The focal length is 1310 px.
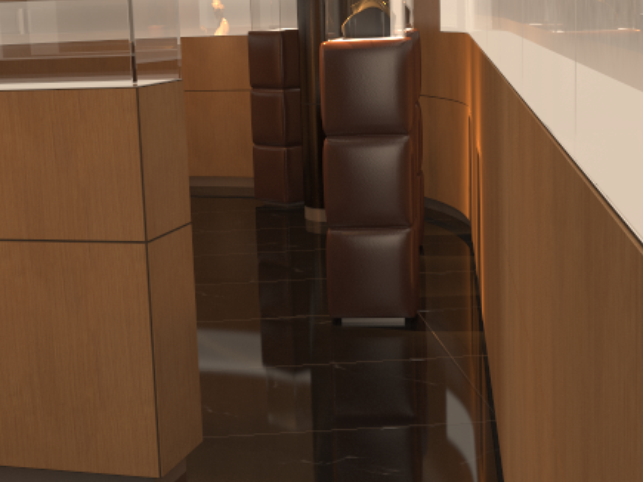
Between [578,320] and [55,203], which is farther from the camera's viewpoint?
[55,203]

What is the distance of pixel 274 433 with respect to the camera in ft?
17.3

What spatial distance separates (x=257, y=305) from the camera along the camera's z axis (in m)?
7.57

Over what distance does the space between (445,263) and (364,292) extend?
171 cm

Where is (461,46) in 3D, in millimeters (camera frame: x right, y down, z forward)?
(1024, -1422, 9679)

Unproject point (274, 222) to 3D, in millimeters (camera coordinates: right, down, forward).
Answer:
(-381, -147, 10484)

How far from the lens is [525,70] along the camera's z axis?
2986 millimetres

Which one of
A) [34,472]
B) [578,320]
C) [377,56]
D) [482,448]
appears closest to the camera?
[578,320]

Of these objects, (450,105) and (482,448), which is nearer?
(482,448)

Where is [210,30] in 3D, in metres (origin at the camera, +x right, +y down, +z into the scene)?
(-1.06, -2.00, 12.45)

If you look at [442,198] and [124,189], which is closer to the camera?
[124,189]

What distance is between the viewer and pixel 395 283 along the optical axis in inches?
274

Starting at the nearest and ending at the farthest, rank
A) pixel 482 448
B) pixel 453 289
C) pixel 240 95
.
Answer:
pixel 482 448 < pixel 453 289 < pixel 240 95

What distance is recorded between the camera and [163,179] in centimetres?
448

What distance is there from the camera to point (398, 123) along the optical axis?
268 inches

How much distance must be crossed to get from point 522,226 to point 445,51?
723 centimetres

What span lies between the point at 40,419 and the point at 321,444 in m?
1.14

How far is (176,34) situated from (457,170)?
18.7 ft

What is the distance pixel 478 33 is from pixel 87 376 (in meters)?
3.23

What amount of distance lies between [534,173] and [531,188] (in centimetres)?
10

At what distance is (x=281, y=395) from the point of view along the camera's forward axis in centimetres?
579

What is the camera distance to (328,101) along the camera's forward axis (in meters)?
6.82

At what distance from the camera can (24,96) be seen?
173 inches
